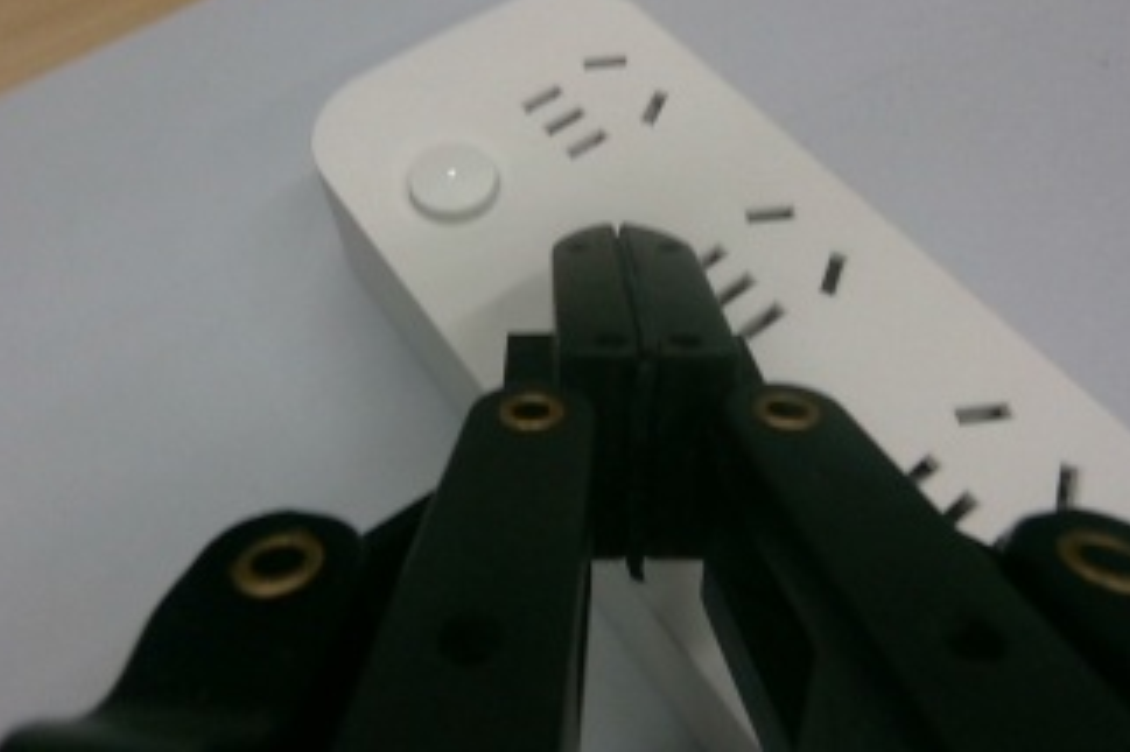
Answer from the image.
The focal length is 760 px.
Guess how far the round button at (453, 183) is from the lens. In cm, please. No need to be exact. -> 12 cm
